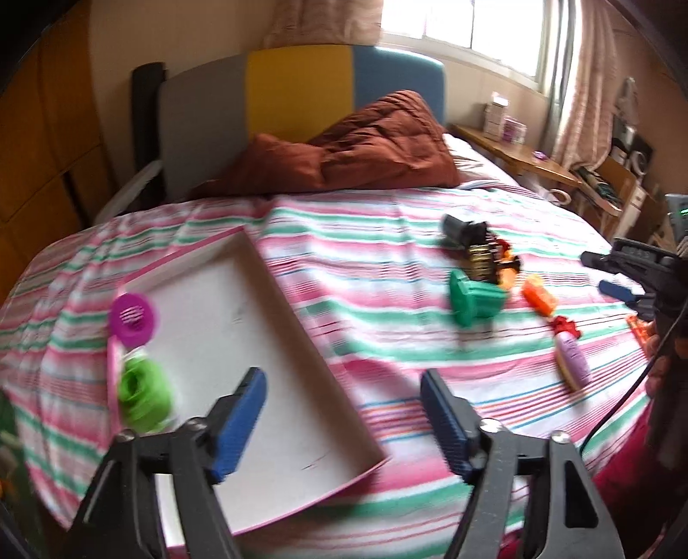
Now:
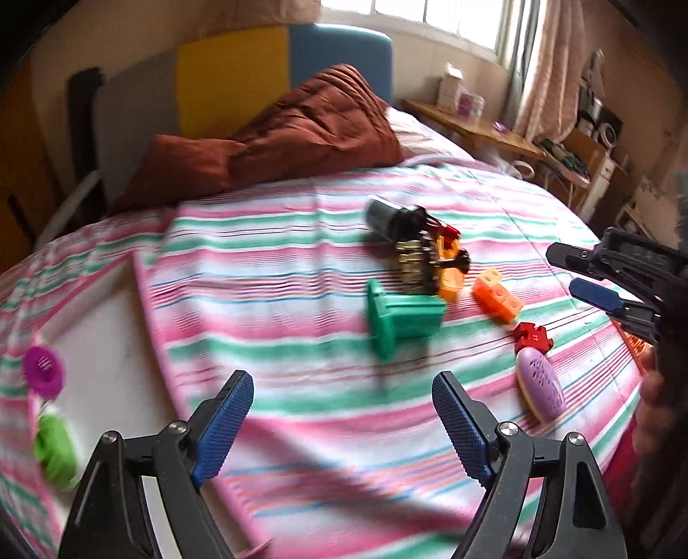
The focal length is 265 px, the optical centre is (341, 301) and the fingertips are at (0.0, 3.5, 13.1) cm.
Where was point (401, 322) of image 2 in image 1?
[478, 302]
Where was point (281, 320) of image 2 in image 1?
[385, 294]
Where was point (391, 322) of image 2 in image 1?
[473, 299]
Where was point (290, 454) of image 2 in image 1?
[405, 388]
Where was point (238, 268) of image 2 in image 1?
[341, 253]
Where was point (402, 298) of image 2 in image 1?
[479, 284]
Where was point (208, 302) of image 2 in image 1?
[323, 275]
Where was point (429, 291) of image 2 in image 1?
[494, 283]
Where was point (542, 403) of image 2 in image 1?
[576, 372]
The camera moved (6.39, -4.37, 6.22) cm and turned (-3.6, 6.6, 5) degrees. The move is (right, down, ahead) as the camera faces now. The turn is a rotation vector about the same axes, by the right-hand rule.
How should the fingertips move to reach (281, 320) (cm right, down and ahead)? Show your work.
Same point in image 1: (385, 294)
Lens distortion: small
With the camera's turn undone = (385, 294) rotated by (3.6, -6.6, -5) degrees = (353, 275)
Disparity in x = 353 − 281 = 72 px
Pixels from centre = 353 − 341 = 12 px
Depth = (focal length × move right − pixels from centre × move ahead) / disparity = (265 × 6.39 − 12 × 6.22) / 72 = (1693.35 − 74.64) / 72 = 1618.71 / 72 = 22.5 cm
Right of the camera = (x − centre x) × depth / focal length = (281 − 341) × 22.5 / 265 = -5.1 cm
Down from the camera = (y − centre y) × depth / focal length = (320 − 301) × 22.5 / 265 = 1.6 cm
Offset = (right, down, depth) − fingertips = (-5.1, 1.6, 22.5) − (0.0, 3.5, 13.1) = (-5.1, -1.9, 9.4) cm
Is that point where the fingertips would close? no
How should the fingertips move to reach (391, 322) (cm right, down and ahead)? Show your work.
Same point in image 1: (473, 299)
Lens distortion: small
With the camera's turn undone = (473, 299) rotated by (3.6, -6.6, -5) degrees = (436, 273)
Disparity in y = 273 − 322 = -49 px
Pixels from centre = 273 − 301 = -28 px
Depth = (focal length × move down − pixels from centre × move ahead) / disparity = (265 × (-4.37) − (-28) × 6.22) / (-49) = (-1158.05 − (-174.16)) / (-49) = -983.89 / (-49) = 20.1 cm
Right of the camera = (x − centre x) × depth / focal length = (391 − 341) × 20.1 / 265 = 3.8 cm
Down from the camera = (y − centre y) × depth / focal length = (322 − 301) × 20.1 / 265 = 1.6 cm
Offset = (right, down, depth) − fingertips = (3.8, 1.6, 20.1) − (0.0, 3.5, 13.1) = (3.8, -1.9, 7.0) cm
Is that point where the fingertips would close? no
